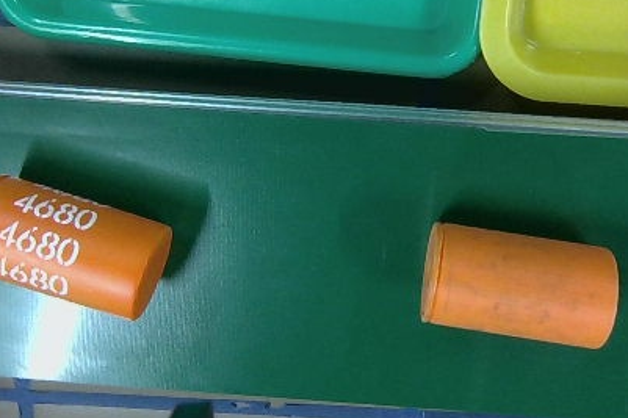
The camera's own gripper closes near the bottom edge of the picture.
The forward distance from the fingertips along the tool axis to the plain orange cylinder at pixel (490,281) is 15.6 cm.
The lateral shift required before the jaws line up with the plain orange cylinder at pixel (490,281) is 3.7 cm to the right.
